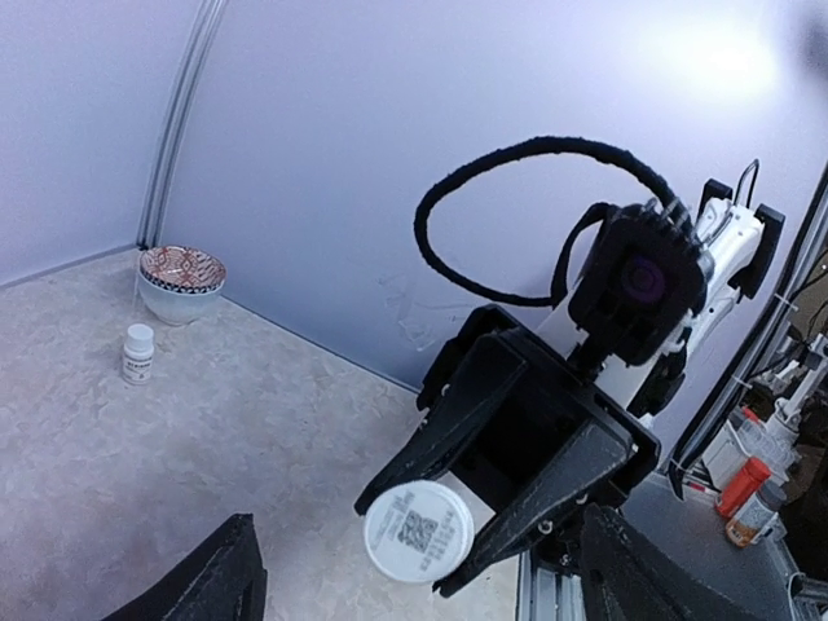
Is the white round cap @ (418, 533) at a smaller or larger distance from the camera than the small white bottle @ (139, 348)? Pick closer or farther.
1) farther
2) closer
2
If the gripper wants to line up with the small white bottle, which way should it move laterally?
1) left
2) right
1
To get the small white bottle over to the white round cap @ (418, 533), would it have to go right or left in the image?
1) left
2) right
2
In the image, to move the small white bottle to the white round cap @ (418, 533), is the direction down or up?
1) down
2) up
1
